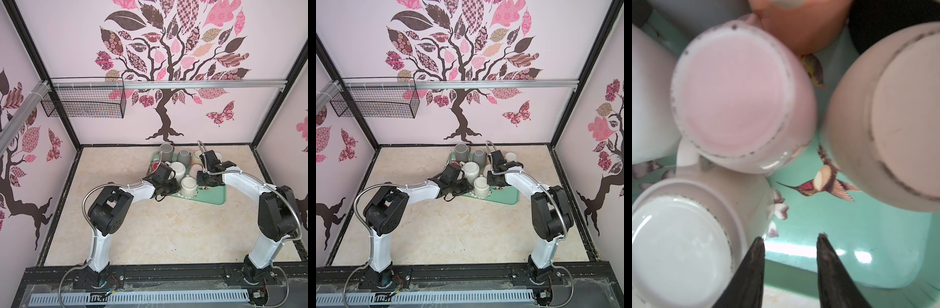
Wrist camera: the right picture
Determine the left-right offset of the small cream mug at column 677, row 245 from the fingertips. In centimetres, please. Positive means left.

6.4

What depth does the camera see the small cream mug at column 677, row 245 at (centimetres)?

9.7

